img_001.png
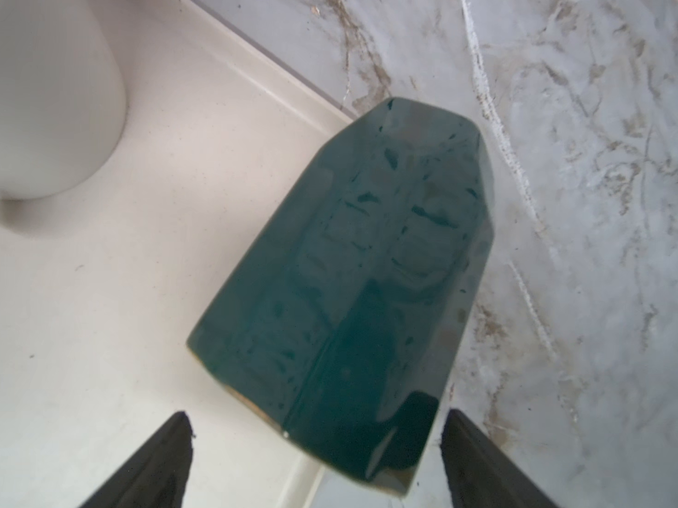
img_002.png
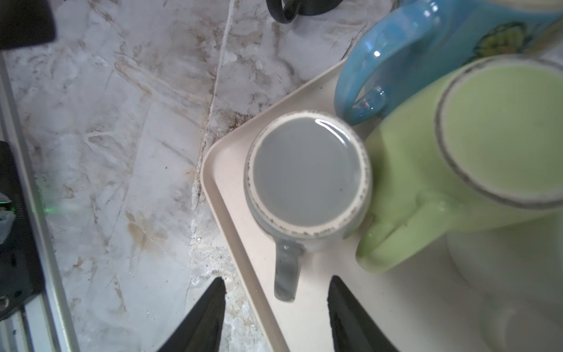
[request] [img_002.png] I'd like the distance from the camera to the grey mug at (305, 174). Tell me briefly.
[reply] Close to 0.085 m.
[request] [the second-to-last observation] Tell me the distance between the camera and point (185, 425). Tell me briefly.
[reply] Looks like 0.087 m.
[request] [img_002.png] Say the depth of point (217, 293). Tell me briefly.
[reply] About 0.082 m from the camera.
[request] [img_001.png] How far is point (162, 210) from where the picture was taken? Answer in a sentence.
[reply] Point (162, 210) sits about 0.135 m away.
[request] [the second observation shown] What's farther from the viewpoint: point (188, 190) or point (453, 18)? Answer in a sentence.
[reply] It's point (188, 190).
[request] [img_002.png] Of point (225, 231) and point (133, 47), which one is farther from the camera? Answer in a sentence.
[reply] Point (133, 47) is the farther one.
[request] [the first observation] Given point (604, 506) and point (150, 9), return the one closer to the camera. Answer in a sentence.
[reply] The nearer one is point (150, 9).
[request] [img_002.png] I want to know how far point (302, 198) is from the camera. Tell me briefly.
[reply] Estimated at 0.083 m.
